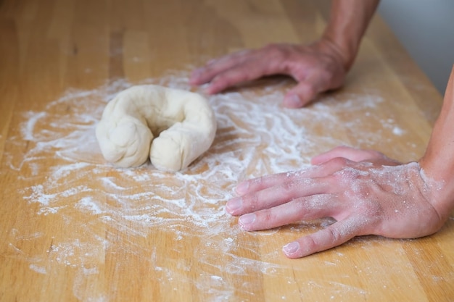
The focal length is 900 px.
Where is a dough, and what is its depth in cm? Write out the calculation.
Pixel: (159, 122)
Edges: (96, 131), (215, 124)
Size in the image = √((215 − 96)² + (131 − 124)²) = 119 px
True size ≈ 12.0 cm
Depth = focal length × true size ÷ size in the image = 900 × 12.0 ÷ 119 = 90.8 cm
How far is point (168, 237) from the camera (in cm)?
81.5
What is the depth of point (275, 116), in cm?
100.8
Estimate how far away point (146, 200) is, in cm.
85.9
